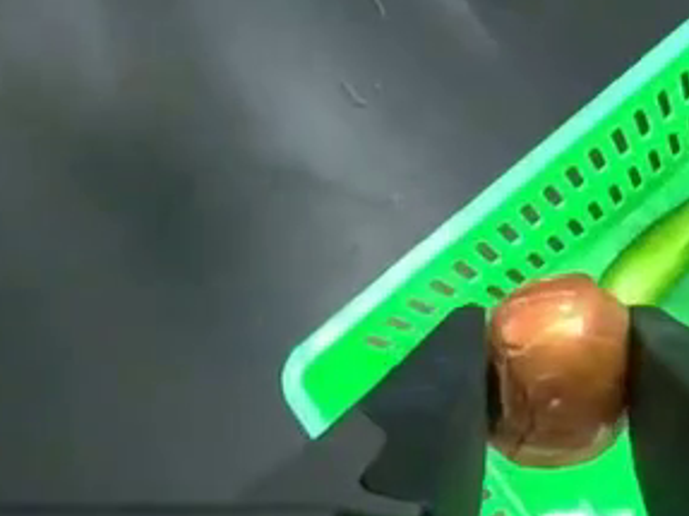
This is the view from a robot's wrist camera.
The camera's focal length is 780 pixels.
Check which of the surface at (133, 42) and the surface at (474, 20) is farther from the camera.
the surface at (133, 42)
Check which of the surface at (474, 342) and the surface at (85, 416) is farther from the camera.
the surface at (85, 416)
Check which of the surface at (481, 435) and the surface at (344, 145) is farther from the camera.
the surface at (344, 145)
